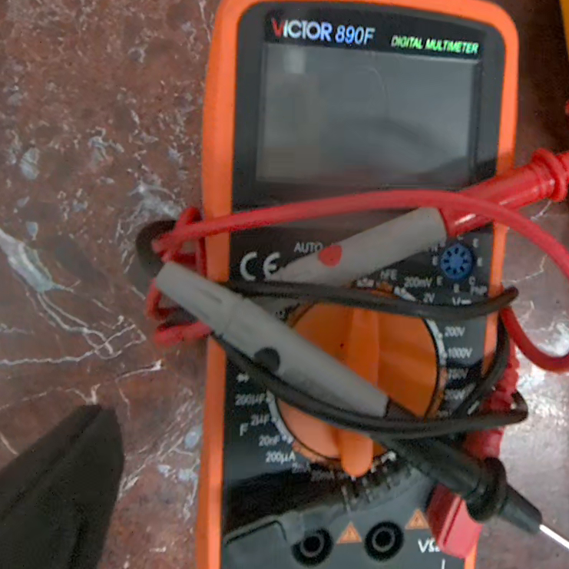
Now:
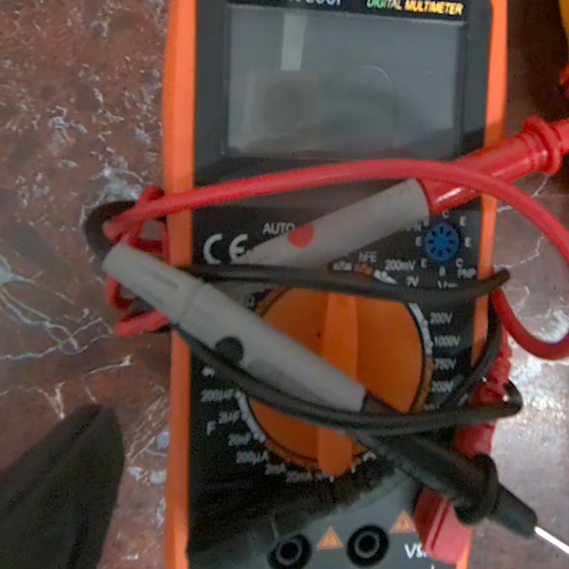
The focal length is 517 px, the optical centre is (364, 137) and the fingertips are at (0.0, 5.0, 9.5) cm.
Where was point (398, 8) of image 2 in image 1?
[419, 47]
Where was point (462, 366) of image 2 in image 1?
[473, 376]
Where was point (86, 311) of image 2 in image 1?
[121, 318]
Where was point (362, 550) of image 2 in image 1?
[378, 544]
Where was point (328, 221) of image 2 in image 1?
[353, 242]
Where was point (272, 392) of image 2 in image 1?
[305, 397]
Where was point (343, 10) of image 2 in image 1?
[369, 49]
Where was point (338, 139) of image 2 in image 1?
[362, 166]
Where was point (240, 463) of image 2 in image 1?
[269, 462]
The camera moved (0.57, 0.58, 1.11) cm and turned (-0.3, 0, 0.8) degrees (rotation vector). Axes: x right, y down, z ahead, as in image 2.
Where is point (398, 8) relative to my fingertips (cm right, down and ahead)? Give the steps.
Same point in image 1: (419, 47)
Lens distortion: small
Corrected for the turn = (419, 47) rotated by (0.3, 0, -0.8) degrees = (418, 43)
Parallax in y = 43 - 8 = 35 px
Pixels from centre = 43 - 137 = -94 px
Depth = (focal length · move down - pixels from centre · move ahead) / parallax = (517 · 0.58 - (-94) · 1.11) / 35 = (299.86 - (-104.34)) / 35 = 404.2 / 35 = 11.5 cm
Right of the camera ≈ 0.7 cm
Down from the camera ≈ -2.7 cm
Offset = (right, down, depth) - fingertips = (0.7, -2.7, 11.5) - (0.0, 5.0, 9.5) = (0.7, -7.7, 2.0) cm
Would the fingertips close on that exact spot? no
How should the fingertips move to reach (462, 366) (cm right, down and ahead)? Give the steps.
Same point in image 1: (473, 376)
Lens distortion: small
Corrected for the turn = (473, 376) rotated by (0.3, 0, -0.8) degrees = (476, 371)
Parallax in x = 476 - 462 = 14 px
Pixels from centre = 476 - 364 = 112 px
Depth = (focal length · move right - pixels from centre · move ahead) / parallax = (517 · 0.57 - 112 · 1.11) / 14 = (294.69 - 124.32) / 14 = 170.37 / 14 = 12.2 cm
Right of the camera ≈ 2.3 cm
Down from the camera ≈ 5.1 cm
Offset = (right, down, depth) - fingertips = (2.3, 5.1, 12.2) - (0.0, 5.0, 9.5) = (2.3, 0.1, 2.7) cm
Would the fingertips close on that exact spot? no
